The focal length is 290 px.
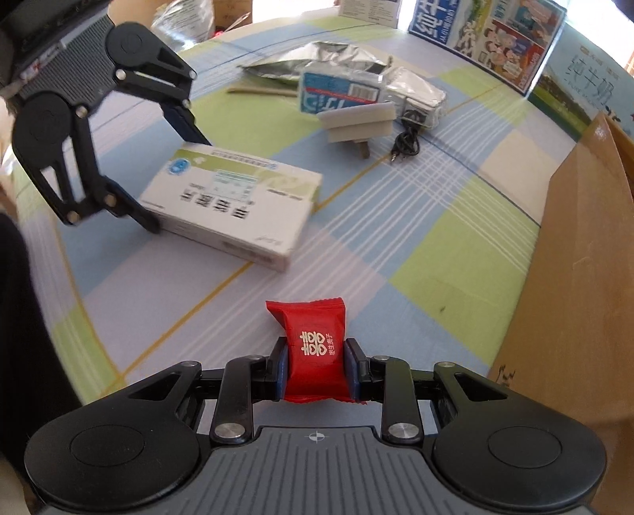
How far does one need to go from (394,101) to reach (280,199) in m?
0.190

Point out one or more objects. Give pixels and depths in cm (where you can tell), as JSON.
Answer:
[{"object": "adapter", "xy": [360, 123], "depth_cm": 20.7}, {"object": "black cable", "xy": [403, 144]}, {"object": "red candy packet", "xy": [312, 349], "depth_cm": 11.3}, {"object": "cardboard box wall", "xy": [574, 277]}]

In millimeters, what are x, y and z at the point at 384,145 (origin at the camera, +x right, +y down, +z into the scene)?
(66, -123, 260)

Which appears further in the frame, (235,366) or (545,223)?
(545,223)

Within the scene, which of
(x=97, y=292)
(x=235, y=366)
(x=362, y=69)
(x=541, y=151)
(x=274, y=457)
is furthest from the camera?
(x=541, y=151)

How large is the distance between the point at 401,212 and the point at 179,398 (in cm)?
20.5

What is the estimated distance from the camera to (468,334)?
182mm

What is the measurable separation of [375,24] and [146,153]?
1.744 feet

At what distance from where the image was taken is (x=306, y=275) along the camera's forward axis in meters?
0.192

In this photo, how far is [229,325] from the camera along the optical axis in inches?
6.79

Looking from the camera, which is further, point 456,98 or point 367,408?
point 456,98

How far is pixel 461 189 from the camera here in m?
0.243

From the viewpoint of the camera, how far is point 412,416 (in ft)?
0.203

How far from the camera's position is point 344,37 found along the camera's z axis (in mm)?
386

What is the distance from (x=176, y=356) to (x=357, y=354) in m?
0.114

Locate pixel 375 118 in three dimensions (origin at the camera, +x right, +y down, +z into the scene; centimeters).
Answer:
(4.6, -12.1, 20.4)

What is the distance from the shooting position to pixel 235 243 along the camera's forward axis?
0.571 ft

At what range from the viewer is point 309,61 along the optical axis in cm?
25.9
